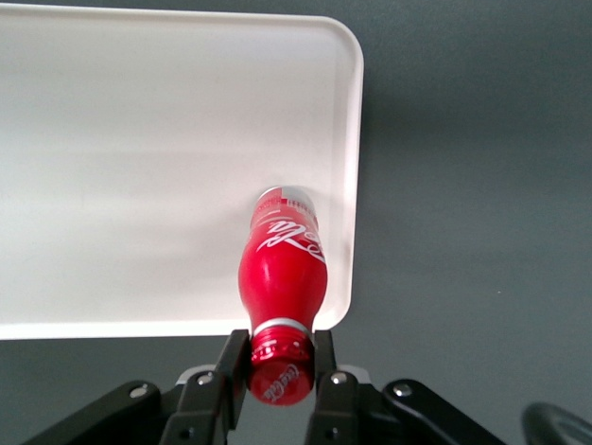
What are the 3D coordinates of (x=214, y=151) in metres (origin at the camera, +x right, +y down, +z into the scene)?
(-0.067, -0.059, 0.301)

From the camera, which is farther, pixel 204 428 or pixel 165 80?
pixel 165 80

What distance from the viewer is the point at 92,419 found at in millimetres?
90

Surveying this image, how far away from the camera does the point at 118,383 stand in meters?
0.353

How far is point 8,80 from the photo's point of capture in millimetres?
275

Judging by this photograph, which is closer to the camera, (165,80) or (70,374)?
(165,80)

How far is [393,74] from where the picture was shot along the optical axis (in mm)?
296

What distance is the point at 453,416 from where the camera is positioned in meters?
0.089

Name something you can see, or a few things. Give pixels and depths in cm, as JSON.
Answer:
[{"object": "bottle", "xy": [284, 262], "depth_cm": 18.2}, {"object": "tray", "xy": [134, 168], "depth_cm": 30.0}]

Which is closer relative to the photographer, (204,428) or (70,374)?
(204,428)

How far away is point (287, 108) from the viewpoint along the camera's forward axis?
29.6 cm

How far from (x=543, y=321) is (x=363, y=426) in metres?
0.376

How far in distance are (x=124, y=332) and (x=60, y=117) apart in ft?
0.636

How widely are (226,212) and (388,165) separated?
14.6cm

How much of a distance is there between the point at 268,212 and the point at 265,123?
92mm

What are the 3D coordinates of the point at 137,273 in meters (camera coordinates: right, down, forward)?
(-0.141, 0.045, 0.324)

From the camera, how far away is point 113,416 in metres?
0.092

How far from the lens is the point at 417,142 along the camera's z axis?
12.34 inches
